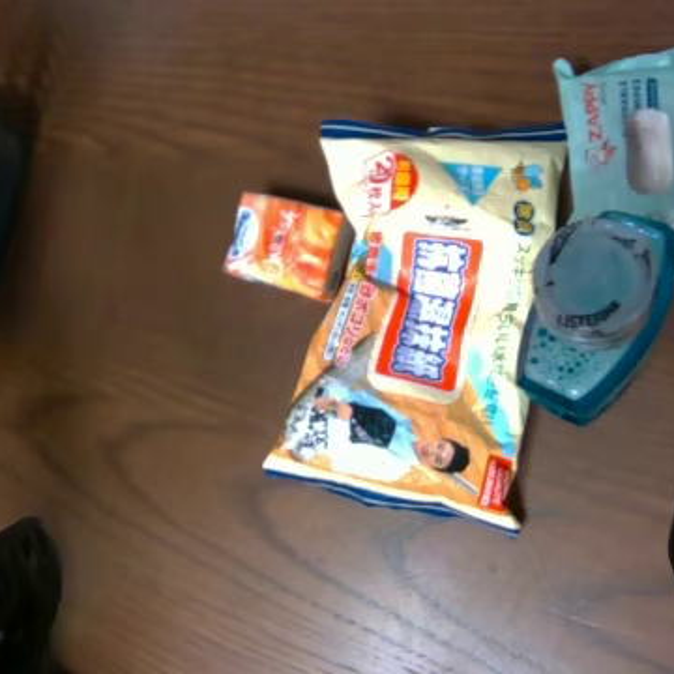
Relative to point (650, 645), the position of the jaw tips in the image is higher.
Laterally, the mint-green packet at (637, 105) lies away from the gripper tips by 140 mm right.
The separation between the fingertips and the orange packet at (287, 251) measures 282 mm.
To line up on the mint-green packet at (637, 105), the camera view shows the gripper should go up.
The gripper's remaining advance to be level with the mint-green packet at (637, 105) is 242 mm.
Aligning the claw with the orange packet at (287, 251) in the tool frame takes 37 mm left and 34 mm down.
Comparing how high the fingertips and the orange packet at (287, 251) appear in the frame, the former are lower.
